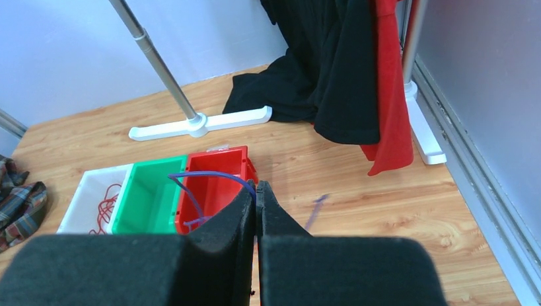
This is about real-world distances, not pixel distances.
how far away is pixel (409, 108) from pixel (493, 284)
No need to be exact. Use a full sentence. The actual distance between pixel (493, 284) and pixel (409, 108) is close to 31 cm.
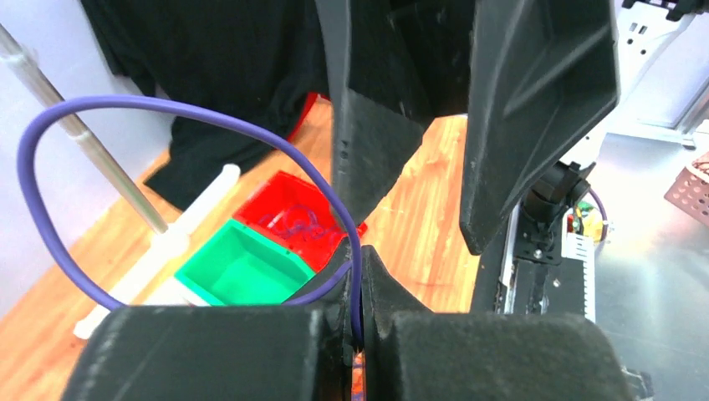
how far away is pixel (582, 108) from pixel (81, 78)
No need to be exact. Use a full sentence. The actual distance between pixel (81, 78) and pixel (582, 108) is close to 76 cm.
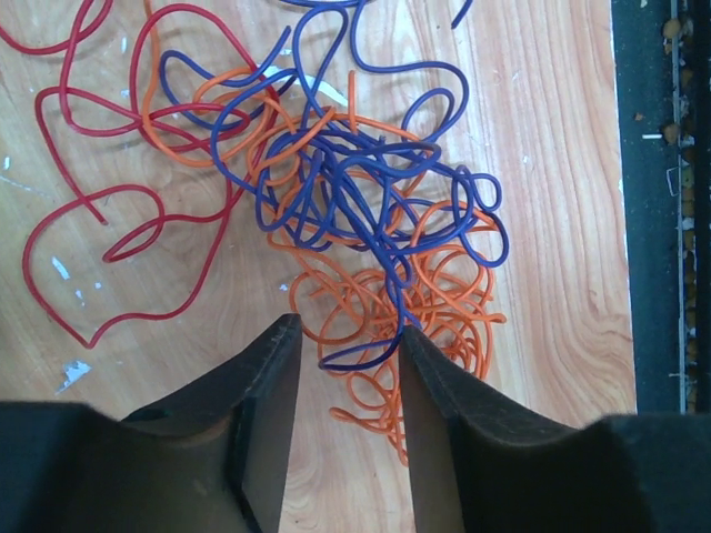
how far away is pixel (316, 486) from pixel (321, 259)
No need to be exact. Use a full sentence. The actual distance between pixel (321, 259) and pixel (316, 486) is close to 11 cm.
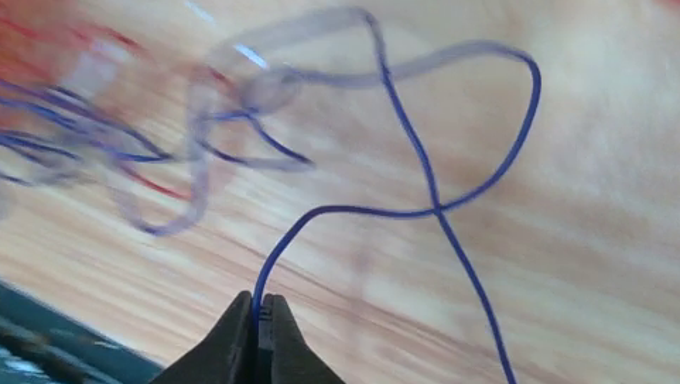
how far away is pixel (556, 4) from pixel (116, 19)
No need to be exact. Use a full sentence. The actual distance between pixel (116, 19) and pixel (556, 4) is close to 15 cm.
